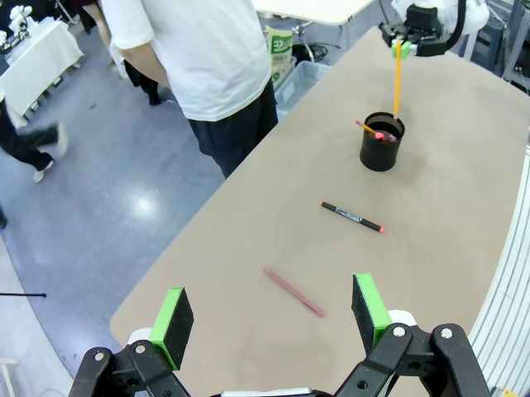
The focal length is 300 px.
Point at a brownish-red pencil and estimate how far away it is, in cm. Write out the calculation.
Pixel: (294, 291)
Opposite edges: (264, 269), (324, 316)
Size in the image = sqrt((324 - 264)**2 + (316 - 269)**2) = 76 px
Actual size ~ 14.2 cm
Depth = focal length * actual size / size in the image = 300 * 14.2 / 76 = 56.1 cm
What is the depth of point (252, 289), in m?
0.545
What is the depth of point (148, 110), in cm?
228.7
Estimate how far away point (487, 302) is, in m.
0.447
